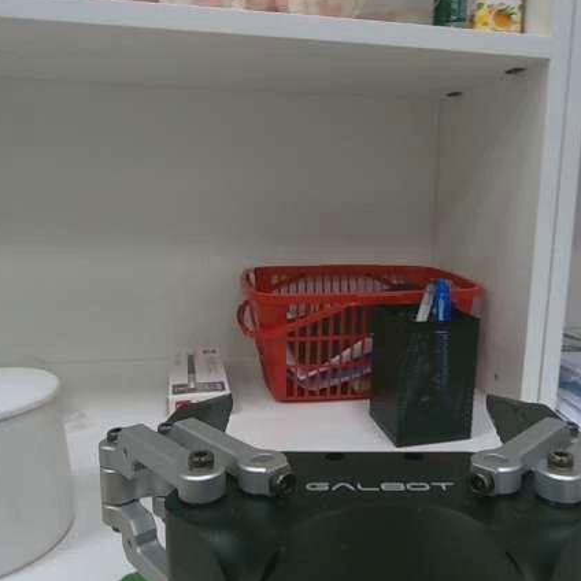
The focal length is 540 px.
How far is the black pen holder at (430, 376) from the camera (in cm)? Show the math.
True span: about 8.9 cm
Opposite edges: (373, 375), (475, 377)
Span in pixels = sqrt((475 - 373)^2 + (377 - 375)^2) = 102 px
Distance from the camera = focal length * true span / span in pixels = 540 * 8.9 / 102 = 47.1 cm
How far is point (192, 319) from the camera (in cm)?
66.1
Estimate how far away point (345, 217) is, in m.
0.680
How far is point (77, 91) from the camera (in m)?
0.594
